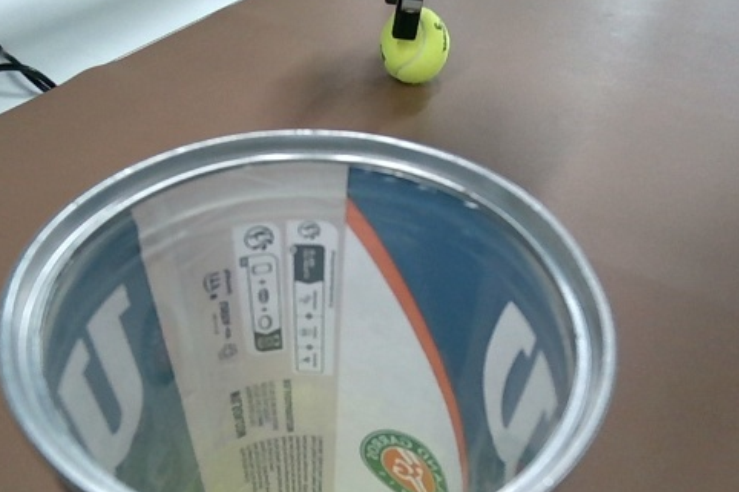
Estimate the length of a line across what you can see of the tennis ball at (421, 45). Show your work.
Actual size: about 6.6 cm
Edges: (382, 55), (449, 39)
Apparent size = sqrt((449 - 382)^2 + (55 - 39)^2) = 69 px
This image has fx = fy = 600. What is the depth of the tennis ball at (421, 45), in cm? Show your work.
Distance from the camera = focal length * actual size / apparent size = 600 * 6.6 / 69 = 57.4 cm
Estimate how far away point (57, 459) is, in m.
0.081
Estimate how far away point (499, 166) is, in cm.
49.6
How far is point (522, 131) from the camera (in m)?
0.535
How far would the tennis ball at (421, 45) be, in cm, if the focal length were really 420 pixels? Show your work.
Distance from the camera = focal length * actual size / apparent size = 420 * 6.6 / 69 = 40.2 cm
